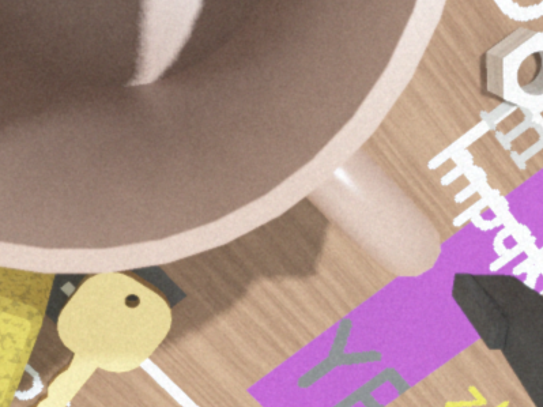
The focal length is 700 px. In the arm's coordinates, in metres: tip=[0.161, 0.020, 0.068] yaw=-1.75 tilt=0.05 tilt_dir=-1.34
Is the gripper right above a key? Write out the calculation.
Key: pixel (104, 334)
Going straight down, the gripper lands at: (167, 161)
Offset right in the image ≈ -0.016 m
Offset up in the image ≈ -0.045 m
Image right, in the arm's axes = (cos(yaw), sin(yaw)) = (cos(-1.75), sin(-1.75)) = (-0.178, -0.984)
Image up, in the arm's axes = (-sin(yaw), cos(yaw)) = (0.984, -0.178)
Move = offset right × image right + offset up × image up = -0.016 × (-0.178, -0.984) + (-0.045) × (0.984, -0.178) = (-0.041, 0.024) m
Target = tip + move = (0.161, 0.020) + (-0.041, 0.024) = (0.120, 0.044) m
Distance to move = √((-0.041)² + 0.024²) = 0.048 m
Lined up (within 0.02 m)? 0.048 ≥ 0.02, so no
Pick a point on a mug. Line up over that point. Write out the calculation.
Mug: pixel (98, 17)
Going straight down, the gripper lands at: (167, 161)
Offset right in the image ≈ -0.015 m
Offset up in the image ≈ 0.035 m
Image right, in the arm's axes = (cos(yaw), sin(yaw)) = (cos(-1.75), sin(-1.75)) = (-0.178, -0.984)
Image up, in the arm's axes = (-sin(yaw), cos(yaw)) = (0.984, -0.178)
Move = offset right × image right + offset up × image up = -0.015 × (-0.178, -0.984) + 0.035 × (0.984, -0.178) = (0.037, 0.009) m
Target = tip + move = (0.161, 0.020) + (0.037, 0.009) = (0.198, 0.029) m
Distance to move = √(0.037² + 0.009²) = 0.038 m
Lined up before moving (within 0.02 m)? 0.038 ≥ 0.02, so no
